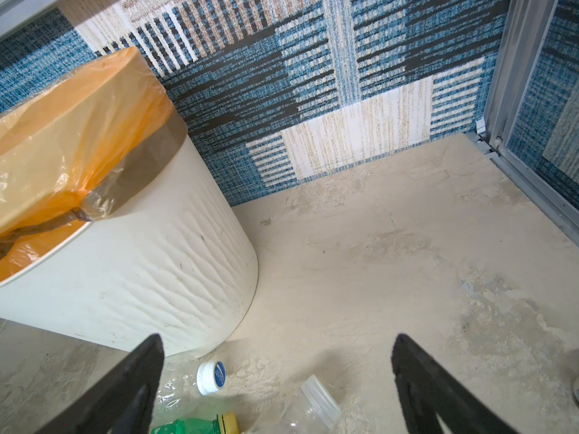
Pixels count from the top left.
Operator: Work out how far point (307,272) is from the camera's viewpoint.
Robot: 36.8 centimetres
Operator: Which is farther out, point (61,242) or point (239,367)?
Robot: point (239,367)
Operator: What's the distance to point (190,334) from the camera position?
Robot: 29.3 centimetres
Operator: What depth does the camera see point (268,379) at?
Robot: 29.8 centimetres
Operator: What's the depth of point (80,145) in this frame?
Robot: 14.8 centimetres
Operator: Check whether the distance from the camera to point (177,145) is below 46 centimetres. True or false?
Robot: true
